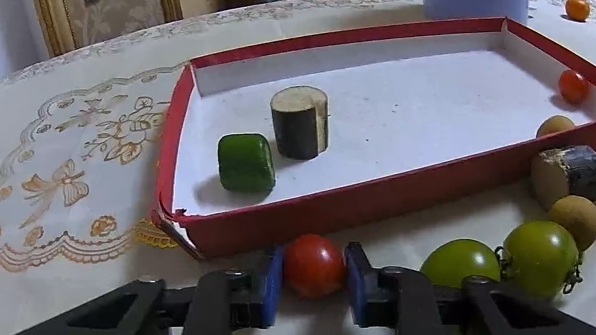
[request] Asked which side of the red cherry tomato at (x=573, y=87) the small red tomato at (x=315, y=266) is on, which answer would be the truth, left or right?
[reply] Left
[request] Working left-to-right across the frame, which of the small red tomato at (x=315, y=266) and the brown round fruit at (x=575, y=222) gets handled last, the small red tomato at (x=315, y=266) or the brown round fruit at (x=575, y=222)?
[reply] The brown round fruit
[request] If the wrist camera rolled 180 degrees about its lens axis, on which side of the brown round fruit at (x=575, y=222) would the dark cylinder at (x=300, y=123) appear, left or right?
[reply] Right
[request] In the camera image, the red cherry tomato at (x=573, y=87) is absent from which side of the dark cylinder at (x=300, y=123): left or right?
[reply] Left
